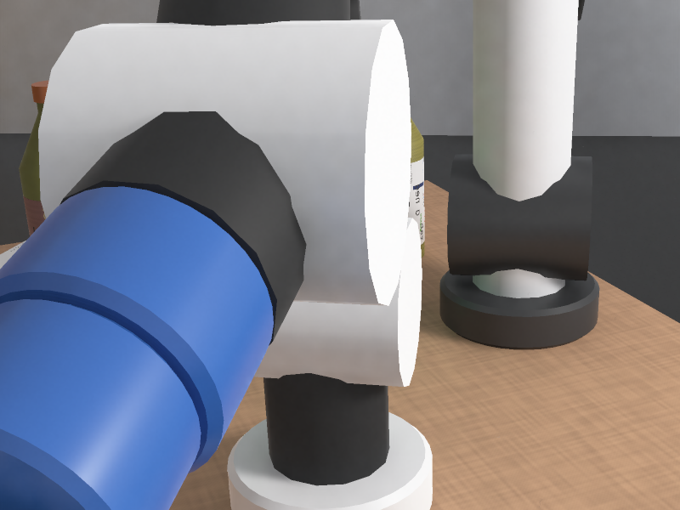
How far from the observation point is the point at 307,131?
27.7 centimetres

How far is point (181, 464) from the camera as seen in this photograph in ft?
0.741

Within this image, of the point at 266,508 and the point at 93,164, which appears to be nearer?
the point at 93,164

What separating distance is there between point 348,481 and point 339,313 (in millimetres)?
113

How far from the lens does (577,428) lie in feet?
2.162

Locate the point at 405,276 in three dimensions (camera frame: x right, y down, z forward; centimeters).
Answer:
(3.4, 1.2, 50.9)

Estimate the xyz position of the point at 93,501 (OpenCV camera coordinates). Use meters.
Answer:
(-0.050, 0.051, 0.196)

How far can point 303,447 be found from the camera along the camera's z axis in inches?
21.33

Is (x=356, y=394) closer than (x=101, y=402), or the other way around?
(x=101, y=402)

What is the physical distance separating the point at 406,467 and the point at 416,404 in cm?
14.0

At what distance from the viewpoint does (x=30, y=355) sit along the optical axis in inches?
8.17

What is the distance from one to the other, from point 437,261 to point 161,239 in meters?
0.739

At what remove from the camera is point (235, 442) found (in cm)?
66.0

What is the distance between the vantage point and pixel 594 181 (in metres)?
3.510

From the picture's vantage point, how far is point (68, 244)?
234 mm

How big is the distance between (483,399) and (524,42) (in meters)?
0.261

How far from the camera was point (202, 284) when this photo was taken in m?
0.238

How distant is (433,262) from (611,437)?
0.348m

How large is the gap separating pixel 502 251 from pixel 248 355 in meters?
0.535

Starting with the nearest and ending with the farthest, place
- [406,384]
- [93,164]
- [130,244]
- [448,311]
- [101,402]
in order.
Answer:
[101,402], [130,244], [93,164], [406,384], [448,311]

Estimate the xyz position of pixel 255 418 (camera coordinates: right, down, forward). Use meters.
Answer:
(-0.061, 0.118, 0.689)

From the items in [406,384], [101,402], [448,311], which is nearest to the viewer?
[101,402]
